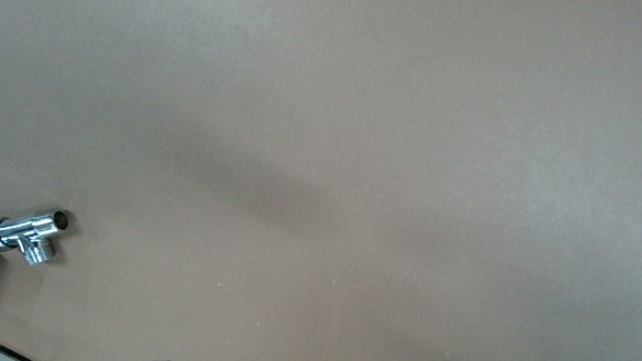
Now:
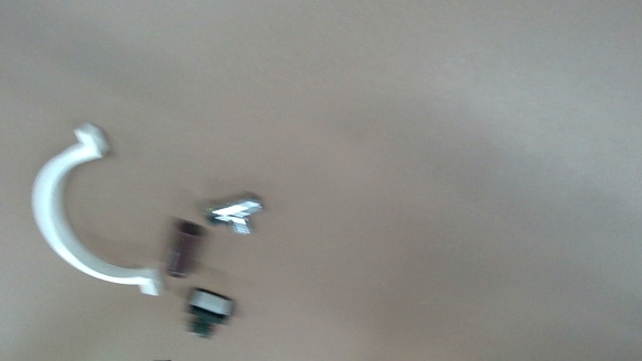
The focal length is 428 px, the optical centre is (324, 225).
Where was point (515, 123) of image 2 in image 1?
[443, 120]
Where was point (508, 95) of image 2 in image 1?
[428, 73]
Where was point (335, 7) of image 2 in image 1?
out of view
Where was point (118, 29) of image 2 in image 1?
out of view
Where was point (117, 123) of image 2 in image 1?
out of view
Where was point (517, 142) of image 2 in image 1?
[449, 151]
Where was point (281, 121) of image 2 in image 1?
[92, 100]
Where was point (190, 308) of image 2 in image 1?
out of view
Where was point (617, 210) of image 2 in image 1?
[633, 280]
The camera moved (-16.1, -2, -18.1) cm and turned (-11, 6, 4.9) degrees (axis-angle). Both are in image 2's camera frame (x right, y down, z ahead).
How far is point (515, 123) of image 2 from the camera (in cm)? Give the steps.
Match in image 1: (443, 120)
Lens distortion: small
Without the rotation = (443, 120) rotated by (11, -6, -4.9) degrees = (389, 22)
Parallax in x = 389 − 515 = -126 px
Pixels from centre = 389 − 324 = 65 px
Depth = (focal length × move right − pixels from centre × move ahead) ÷ parallax = (428 × (-16.1) − 65 × (-18.1)) ÷ (-126) = (-6890.8 − (-1176.5)) ÷ (-126) = -5714.3 ÷ (-126) = 45.4 cm
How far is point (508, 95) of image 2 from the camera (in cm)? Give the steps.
Match in image 1: (428, 73)
Lens distortion: small
Without the rotation = (428, 73) rotated by (11, -6, -4.9) degrees = (371, -31)
Parallax in x = 371 − 508 = -137 px
Pixels from centre = 371 − 324 = 47 px
Depth = (focal length × move right − pixels from centre × move ahead) ÷ parallax = (428 × (-16.1) − 47 × (-18.1)) ÷ (-137) = (-6890.8 − (-850.7)) ÷ (-137) = -6040.1 ÷ (-137) = 44.1 cm
